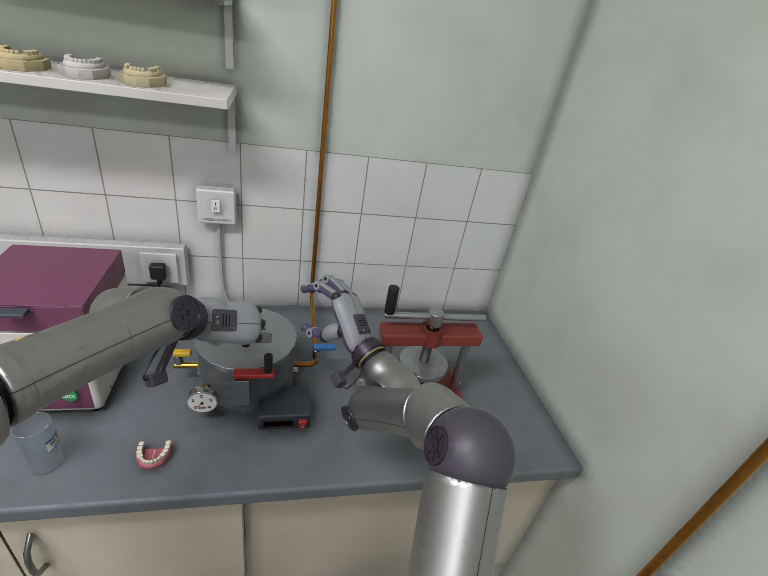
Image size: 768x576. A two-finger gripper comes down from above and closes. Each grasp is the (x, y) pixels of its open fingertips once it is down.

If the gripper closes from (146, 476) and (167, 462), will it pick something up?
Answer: No

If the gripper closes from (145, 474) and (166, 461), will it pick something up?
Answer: No

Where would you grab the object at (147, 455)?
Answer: [[150, 472], [154, 445]]

